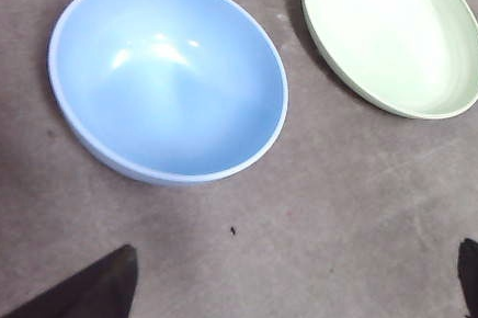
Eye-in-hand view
Lining the jaws up with the green plate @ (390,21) requires a translation of 0.086 m to the right and 0.007 m up.
The blue bowl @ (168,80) is at a depth of 0.334 m.
The side-to-side move that centers the gripper on the blue bowl is 0.089 m to the left.
